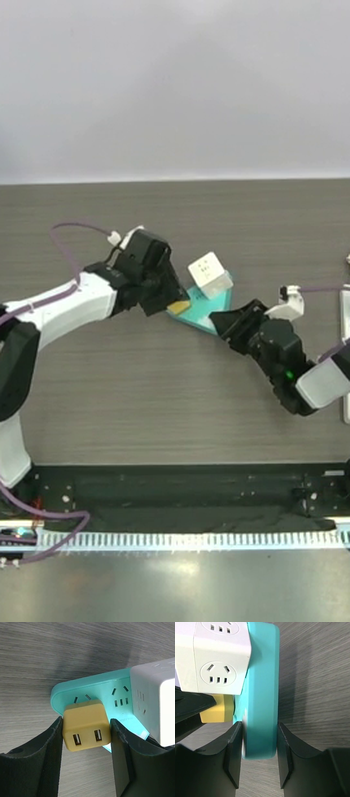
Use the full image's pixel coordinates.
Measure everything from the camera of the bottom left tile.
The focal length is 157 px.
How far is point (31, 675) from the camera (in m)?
0.17
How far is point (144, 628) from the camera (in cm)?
22.9
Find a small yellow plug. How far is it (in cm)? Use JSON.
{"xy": [85, 729], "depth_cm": 12.7}
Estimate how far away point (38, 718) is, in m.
0.19
